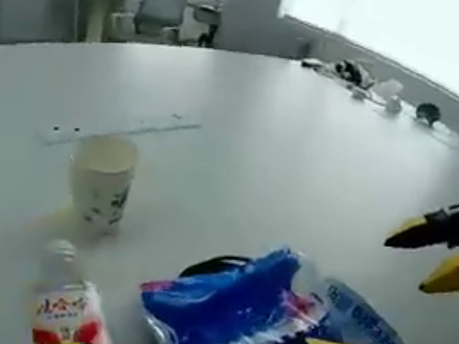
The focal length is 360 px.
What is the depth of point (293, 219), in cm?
45.9
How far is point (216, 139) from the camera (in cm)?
61.1
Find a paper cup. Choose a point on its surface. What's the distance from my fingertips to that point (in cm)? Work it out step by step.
Where the fingertips would meet: pixel (185, 327), depth ≈ 12.4 cm
Paper cup: pixel (96, 207), depth ≈ 33.0 cm
Forward = object depth - fingertip depth = 33.0 - 12.4 = 20.6 cm
Right of the fingertips ≈ -8.7 cm
Down from the fingertips ≈ -3.2 cm
Distance = √(forward² + right² + down²) = √(20.6² + (-8.7)² + (-3.2)²) = 22.6 cm
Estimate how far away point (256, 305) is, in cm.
25.8
